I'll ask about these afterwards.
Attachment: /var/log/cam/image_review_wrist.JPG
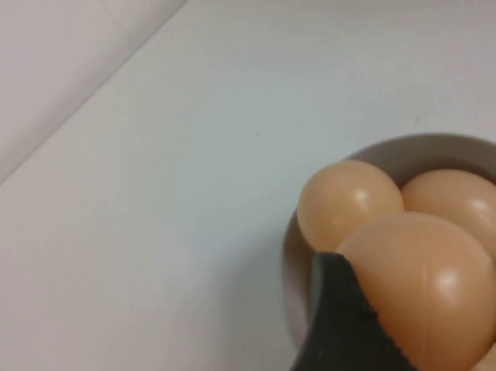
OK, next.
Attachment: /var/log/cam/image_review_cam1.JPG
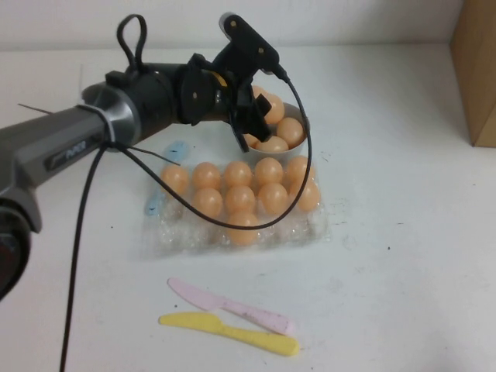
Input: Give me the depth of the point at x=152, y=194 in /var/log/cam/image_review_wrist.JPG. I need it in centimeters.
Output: Roughly 32.4 centimeters.
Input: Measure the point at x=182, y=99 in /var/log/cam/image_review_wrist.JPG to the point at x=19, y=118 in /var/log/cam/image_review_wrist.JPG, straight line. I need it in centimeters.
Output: Roughly 14.1 centimeters.
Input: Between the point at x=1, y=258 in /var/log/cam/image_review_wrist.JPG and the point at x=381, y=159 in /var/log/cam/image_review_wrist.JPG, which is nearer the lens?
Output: The point at x=381, y=159 in /var/log/cam/image_review_wrist.JPG.
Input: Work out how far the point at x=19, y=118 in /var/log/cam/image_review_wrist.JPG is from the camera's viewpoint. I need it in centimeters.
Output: Roughly 39.2 centimeters.
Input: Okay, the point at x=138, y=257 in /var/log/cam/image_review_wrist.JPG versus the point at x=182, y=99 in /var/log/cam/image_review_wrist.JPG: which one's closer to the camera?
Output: The point at x=138, y=257 in /var/log/cam/image_review_wrist.JPG.
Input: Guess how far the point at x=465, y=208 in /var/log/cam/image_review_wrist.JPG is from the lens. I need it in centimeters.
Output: Roughly 18.7 centimeters.
